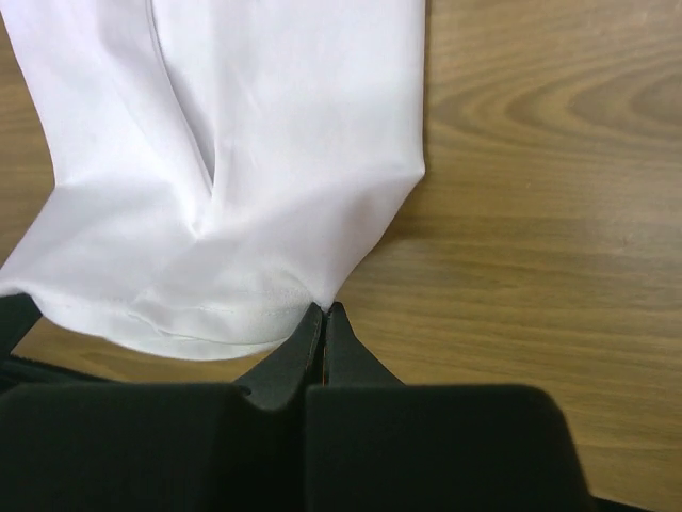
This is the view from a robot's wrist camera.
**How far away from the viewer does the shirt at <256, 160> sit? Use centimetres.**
The shirt at <256, 160> sits about 20.1 cm away.

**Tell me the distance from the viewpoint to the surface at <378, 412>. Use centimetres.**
Approximately 3.3 cm.

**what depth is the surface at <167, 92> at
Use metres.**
Roughly 0.204 m.

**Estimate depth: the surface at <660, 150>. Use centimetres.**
Roughly 14.7 cm.

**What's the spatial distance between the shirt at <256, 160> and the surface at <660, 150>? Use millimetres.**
~164 mm

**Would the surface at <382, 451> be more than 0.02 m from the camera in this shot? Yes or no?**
yes

